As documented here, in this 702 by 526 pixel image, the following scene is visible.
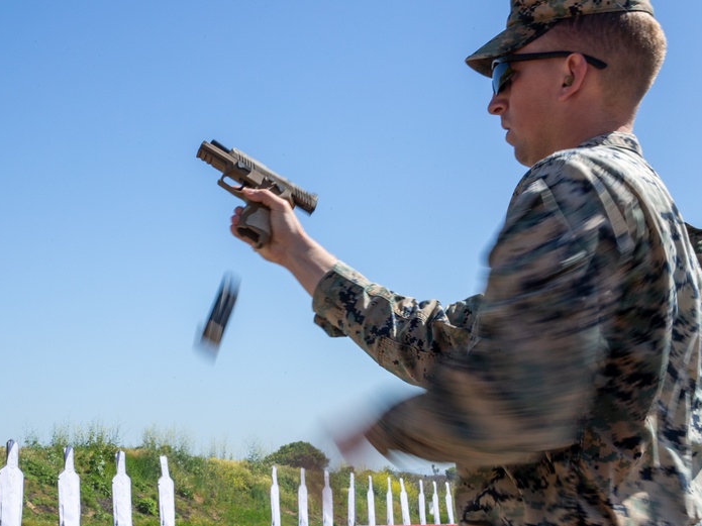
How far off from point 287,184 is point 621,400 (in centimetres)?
144

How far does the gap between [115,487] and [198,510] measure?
754 cm

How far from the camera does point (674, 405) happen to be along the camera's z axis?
191cm

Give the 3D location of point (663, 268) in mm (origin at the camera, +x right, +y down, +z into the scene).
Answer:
(545, 9, 1832)

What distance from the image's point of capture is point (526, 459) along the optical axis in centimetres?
165

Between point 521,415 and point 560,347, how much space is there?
0.39 feet

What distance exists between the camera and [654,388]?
1.83 metres

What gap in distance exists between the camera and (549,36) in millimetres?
2212

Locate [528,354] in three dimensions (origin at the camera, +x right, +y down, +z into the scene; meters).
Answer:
(0.27, 0.14, 1.57)

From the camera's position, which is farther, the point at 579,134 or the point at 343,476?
the point at 343,476

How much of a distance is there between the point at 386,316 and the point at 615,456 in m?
0.81

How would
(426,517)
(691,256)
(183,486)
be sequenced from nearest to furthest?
1. (691,256)
2. (183,486)
3. (426,517)

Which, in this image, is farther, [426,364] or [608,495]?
[426,364]

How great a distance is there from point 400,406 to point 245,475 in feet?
66.7

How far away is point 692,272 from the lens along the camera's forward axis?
1.97 meters

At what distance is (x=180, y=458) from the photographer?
69.5 feet

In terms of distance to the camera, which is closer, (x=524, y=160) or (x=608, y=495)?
(x=608, y=495)

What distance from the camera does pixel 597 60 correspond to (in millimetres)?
2153

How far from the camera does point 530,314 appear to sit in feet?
5.24

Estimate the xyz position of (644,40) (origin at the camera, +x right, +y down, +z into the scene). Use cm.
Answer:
(61, -46, 219)

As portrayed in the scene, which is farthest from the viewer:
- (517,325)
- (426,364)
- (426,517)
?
(426,517)

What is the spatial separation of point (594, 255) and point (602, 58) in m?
0.64

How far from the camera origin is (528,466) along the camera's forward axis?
1854 millimetres
